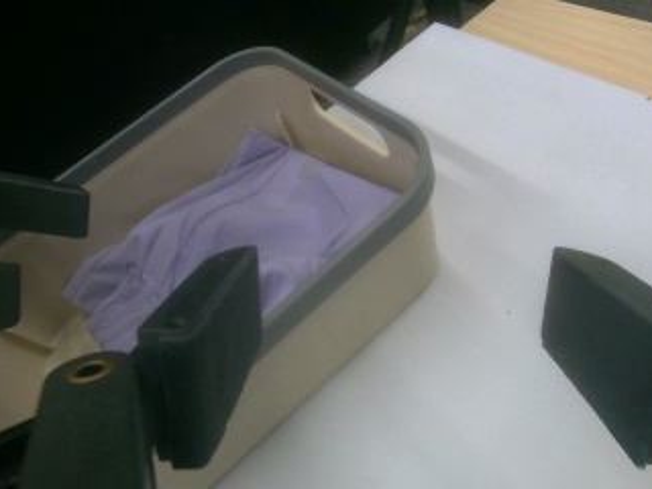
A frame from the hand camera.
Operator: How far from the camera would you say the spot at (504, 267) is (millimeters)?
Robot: 247
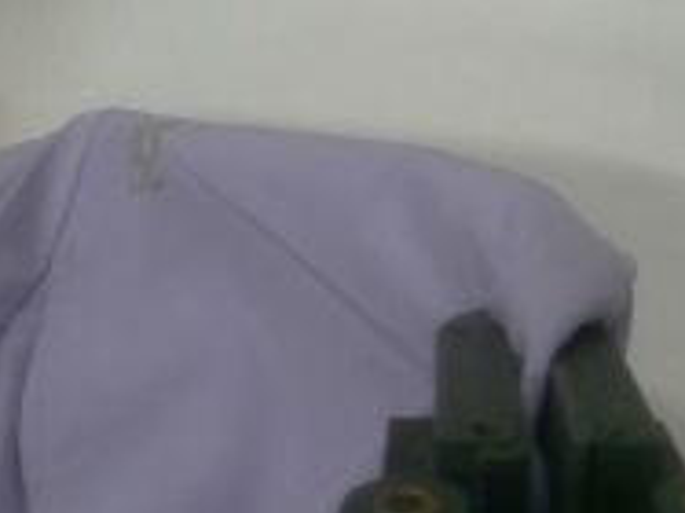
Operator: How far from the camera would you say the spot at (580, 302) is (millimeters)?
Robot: 97
